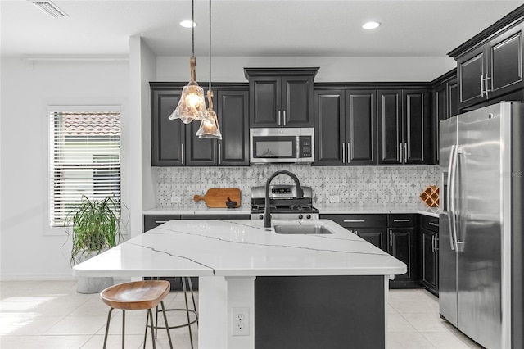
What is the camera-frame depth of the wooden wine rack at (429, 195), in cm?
474.2
